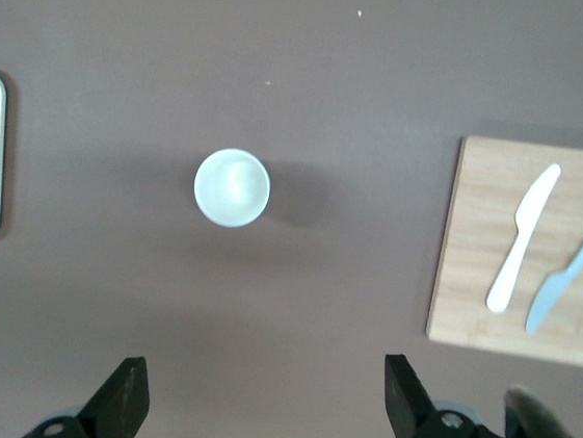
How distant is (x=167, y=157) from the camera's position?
1.588ft

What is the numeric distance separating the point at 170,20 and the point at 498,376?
57.2 cm

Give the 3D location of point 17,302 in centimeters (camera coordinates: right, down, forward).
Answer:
(-36.2, 11.0, 52.8)

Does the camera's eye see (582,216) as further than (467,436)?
Yes

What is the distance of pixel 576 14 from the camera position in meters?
0.42

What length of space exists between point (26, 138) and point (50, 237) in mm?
127

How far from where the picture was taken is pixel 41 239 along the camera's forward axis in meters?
0.51

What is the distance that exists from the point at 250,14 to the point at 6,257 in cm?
43.7

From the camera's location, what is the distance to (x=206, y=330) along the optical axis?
0.51 metres

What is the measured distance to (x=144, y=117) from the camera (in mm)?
480

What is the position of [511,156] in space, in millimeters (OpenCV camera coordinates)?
(241, -68, 436)

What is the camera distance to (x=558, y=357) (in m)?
0.46

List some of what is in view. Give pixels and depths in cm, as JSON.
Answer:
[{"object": "wooden cutting board", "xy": [478, 277], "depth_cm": 45.7}]

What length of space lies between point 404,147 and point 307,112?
118 millimetres

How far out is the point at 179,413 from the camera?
0.53 metres

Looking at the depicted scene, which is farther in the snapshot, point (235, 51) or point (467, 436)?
point (235, 51)

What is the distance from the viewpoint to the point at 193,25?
1.510 feet
